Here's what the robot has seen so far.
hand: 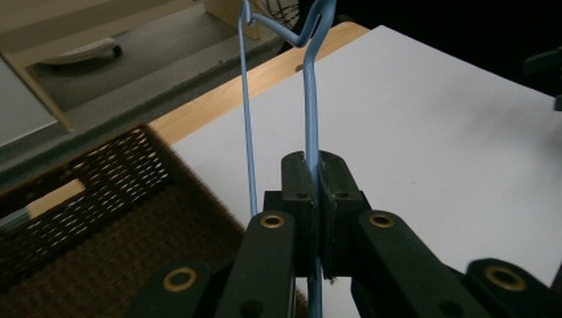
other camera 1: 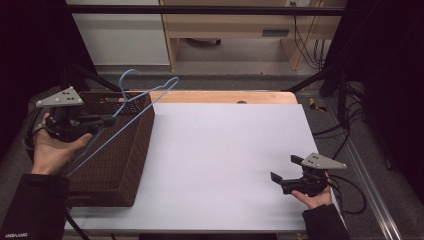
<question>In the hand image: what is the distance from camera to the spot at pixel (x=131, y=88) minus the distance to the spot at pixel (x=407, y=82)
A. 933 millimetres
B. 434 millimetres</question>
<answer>A.</answer>
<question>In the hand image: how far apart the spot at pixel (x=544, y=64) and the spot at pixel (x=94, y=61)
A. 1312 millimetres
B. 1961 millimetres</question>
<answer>B.</answer>
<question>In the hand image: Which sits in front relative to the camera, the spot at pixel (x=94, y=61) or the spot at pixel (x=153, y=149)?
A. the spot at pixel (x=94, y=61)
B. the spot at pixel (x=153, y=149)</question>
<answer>B.</answer>
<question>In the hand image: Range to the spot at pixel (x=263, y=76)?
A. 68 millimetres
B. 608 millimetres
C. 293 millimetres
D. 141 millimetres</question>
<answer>B.</answer>
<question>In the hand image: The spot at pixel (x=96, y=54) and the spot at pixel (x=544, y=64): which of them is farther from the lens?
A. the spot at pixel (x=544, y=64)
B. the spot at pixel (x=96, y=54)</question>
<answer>B.</answer>
